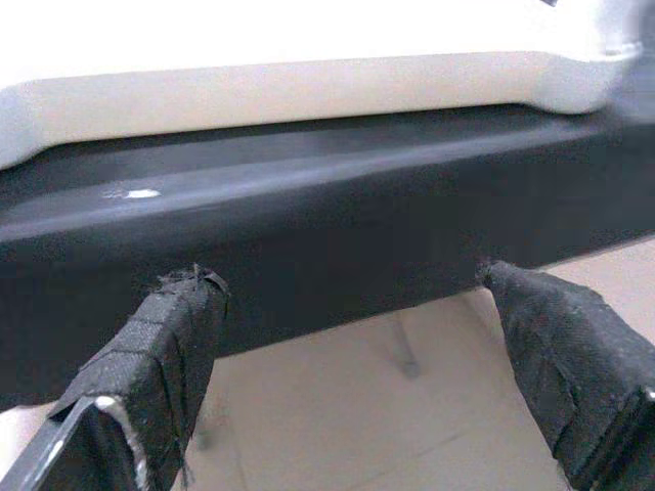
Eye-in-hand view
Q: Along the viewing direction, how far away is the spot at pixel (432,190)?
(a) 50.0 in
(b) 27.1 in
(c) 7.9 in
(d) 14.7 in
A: c
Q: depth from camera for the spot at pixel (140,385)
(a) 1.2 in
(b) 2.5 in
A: b
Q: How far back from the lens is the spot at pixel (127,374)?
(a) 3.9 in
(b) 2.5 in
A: b
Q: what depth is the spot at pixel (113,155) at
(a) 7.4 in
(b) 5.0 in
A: a
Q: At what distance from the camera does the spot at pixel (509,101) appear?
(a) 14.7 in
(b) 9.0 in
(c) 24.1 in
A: b
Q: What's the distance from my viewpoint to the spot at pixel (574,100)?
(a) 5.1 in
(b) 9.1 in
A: b
